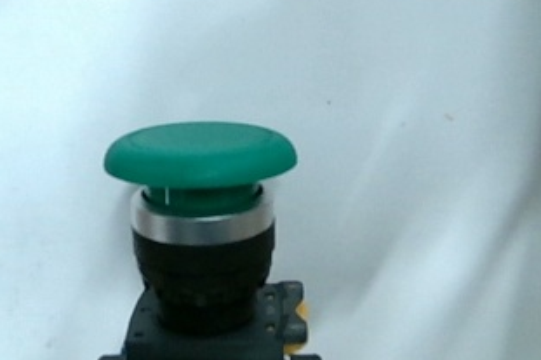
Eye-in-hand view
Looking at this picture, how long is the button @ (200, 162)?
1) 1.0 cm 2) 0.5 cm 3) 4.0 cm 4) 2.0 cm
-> 3) 4.0 cm
